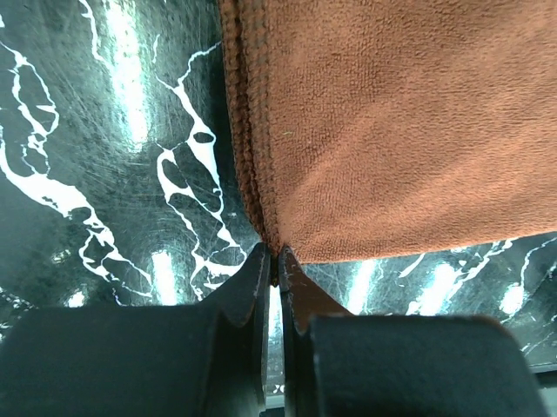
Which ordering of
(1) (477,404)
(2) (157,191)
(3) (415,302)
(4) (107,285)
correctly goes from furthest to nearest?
(3) (415,302) > (4) (107,285) > (2) (157,191) > (1) (477,404)

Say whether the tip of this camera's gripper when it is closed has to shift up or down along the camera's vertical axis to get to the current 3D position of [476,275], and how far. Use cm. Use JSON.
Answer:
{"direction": "down", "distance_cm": 2.0}

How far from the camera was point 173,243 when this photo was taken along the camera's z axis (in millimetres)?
155

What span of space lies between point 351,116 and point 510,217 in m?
0.101

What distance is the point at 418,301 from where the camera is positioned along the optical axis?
0.208 meters

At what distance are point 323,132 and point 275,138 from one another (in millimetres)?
18

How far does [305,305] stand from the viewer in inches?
3.34

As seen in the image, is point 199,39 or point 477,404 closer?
point 477,404

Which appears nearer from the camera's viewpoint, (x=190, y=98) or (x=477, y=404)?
(x=477, y=404)

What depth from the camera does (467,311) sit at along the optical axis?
223mm

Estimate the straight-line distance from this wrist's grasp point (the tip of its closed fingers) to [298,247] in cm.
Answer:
1.4

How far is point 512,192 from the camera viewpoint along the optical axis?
0.509 ft

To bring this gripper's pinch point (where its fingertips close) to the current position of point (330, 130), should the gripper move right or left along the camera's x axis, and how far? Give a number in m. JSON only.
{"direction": "right", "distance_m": 0.021}

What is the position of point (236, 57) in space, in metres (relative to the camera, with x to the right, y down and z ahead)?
(-0.014, -0.051, 0.111)

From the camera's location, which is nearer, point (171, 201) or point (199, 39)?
point (199, 39)

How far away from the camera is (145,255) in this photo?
156mm

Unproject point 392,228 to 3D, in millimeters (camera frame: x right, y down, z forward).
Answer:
(53, 8, 161)

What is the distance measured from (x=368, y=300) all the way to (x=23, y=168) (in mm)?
179

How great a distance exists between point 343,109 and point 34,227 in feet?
0.438

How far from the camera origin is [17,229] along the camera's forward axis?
5.47 inches

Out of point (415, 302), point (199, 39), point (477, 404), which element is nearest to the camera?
point (477, 404)

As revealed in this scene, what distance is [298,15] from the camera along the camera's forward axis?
10.6 centimetres

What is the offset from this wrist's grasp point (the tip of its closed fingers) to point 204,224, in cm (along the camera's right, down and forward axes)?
(-3.2, -1.4, 0.2)

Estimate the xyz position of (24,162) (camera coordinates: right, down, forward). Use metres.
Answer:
(-0.094, -0.018, 0.124)

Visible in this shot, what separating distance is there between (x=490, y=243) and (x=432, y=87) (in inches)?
4.35

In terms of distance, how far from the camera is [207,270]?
0.167 m

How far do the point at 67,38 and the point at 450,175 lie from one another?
151mm
